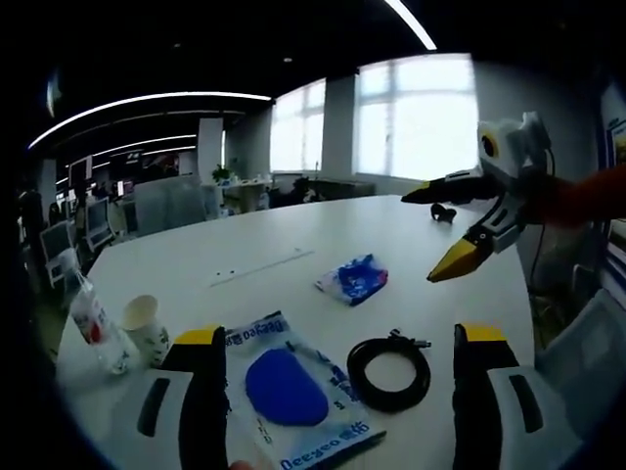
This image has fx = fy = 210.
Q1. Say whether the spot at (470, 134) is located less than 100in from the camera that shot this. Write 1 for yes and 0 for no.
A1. 1

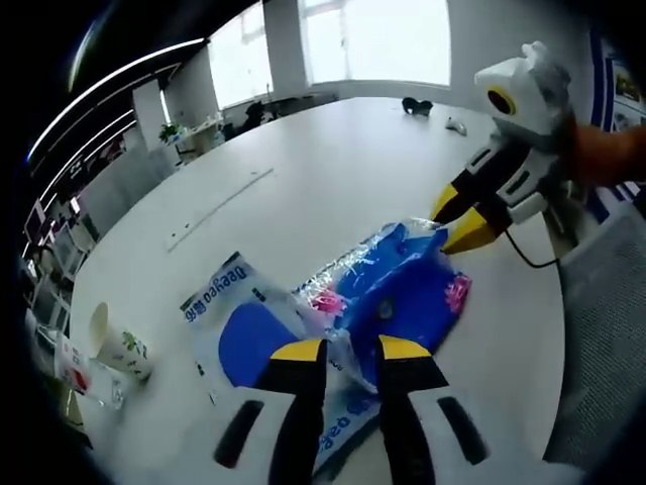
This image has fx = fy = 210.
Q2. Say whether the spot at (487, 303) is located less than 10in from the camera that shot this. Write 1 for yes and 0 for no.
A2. 1

